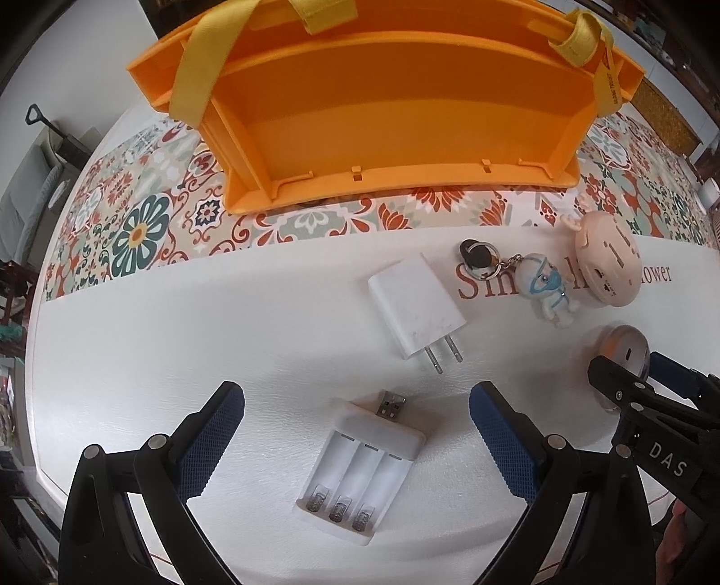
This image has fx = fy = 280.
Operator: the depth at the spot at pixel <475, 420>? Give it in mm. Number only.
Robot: 100
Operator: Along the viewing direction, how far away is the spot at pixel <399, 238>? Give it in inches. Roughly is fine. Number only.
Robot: 7
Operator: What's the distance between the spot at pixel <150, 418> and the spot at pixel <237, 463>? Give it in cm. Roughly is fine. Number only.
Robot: 8
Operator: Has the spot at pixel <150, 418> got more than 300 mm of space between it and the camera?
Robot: no
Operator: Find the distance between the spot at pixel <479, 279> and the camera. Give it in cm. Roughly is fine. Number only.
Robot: 16
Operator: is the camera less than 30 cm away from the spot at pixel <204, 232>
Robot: yes
